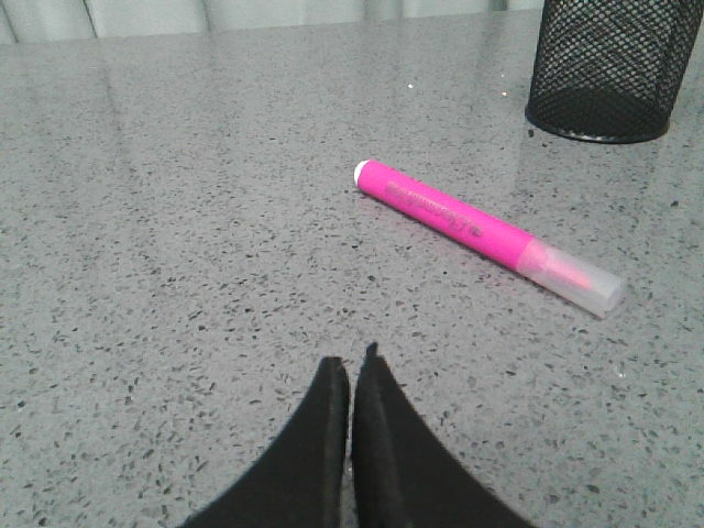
1. What's the extra depth of the surface at (527, 125) beyond the pink pen at (483, 233)? A rough figure will do. Answer in a sentence.
Behind the pink pen at (483, 233), at a greater camera distance, sits the surface at (527, 125), by 0.10 metres.
2. What's the extra depth of the surface at (563, 140) beyond the surface at (122, 381)? A rough figure will do. Answer in a sentence.
Behind the surface at (122, 381), at a greater camera distance, sits the surface at (563, 140), by 0.13 metres.
3. What's the extra depth of the surface at (683, 151) beyond the surface at (132, 234)? A rough figure will do. Answer in a sentence.
Behind the surface at (132, 234), at a greater camera distance, sits the surface at (683, 151), by 0.04 metres.
4. What's the extra depth of the surface at (527, 133) beyond the surface at (525, 457)? A rough figure will do. Answer in a sentence.
Behind the surface at (525, 457), at a greater camera distance, sits the surface at (527, 133), by 0.16 metres.
5. Distance between the surface at (525, 457) and the pink pen at (483, 233) please
A rough figure will do. Answer in a sentence.
The segment joining the surface at (525, 457) and the pink pen at (483, 233) has a length of 0.09 metres.
6. I'd like to know the distance between the surface at (122, 381) and the surface at (563, 140). A rough figure will do. Answer in a sentence.
The 3D distance between the surface at (122, 381) and the surface at (563, 140) comes to 0.25 metres.
7. How long would a straight line from the surface at (132, 234) to the surface at (527, 125) be? A rough figure will do. Answer in a sentence.
Measured point to point, the surface at (132, 234) and the surface at (527, 125) are 0.22 metres apart.
